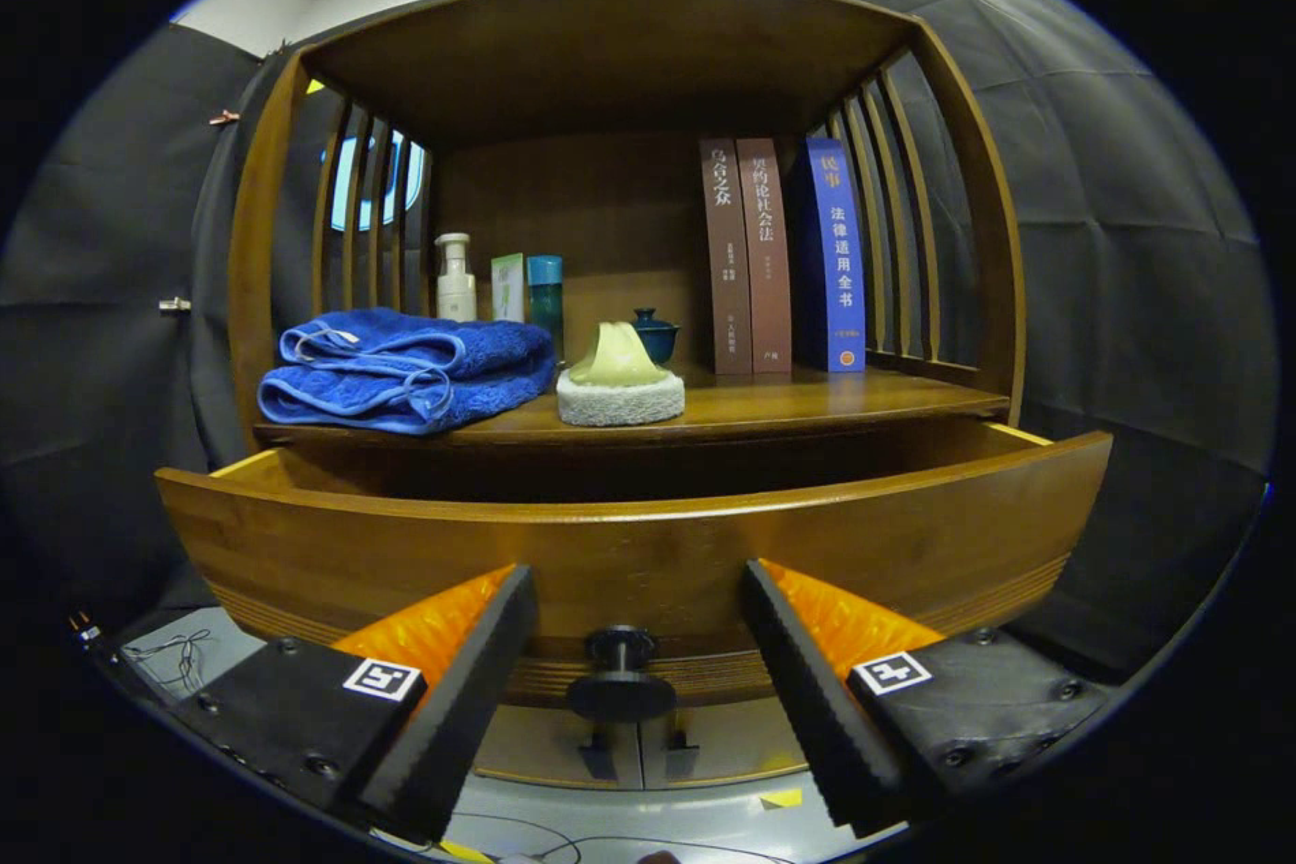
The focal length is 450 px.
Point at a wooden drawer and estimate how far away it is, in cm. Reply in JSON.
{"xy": [928, 511], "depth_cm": 14.0}
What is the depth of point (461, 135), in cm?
46.6
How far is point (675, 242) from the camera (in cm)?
53.8
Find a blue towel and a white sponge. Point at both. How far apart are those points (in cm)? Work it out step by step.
Blue towel: pixel (388, 370), depth ≈ 22.6 cm
White sponge: pixel (594, 404), depth ≈ 23.0 cm
Offset in the image plane ≈ 12.1 cm
Depth offset = 23.0 − 22.6 = 0.4 cm
Total distance = √(offset in the image plane² + depth offset²) = √(12.1² + 0.4²) = 12.1 cm
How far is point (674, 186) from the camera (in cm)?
52.3
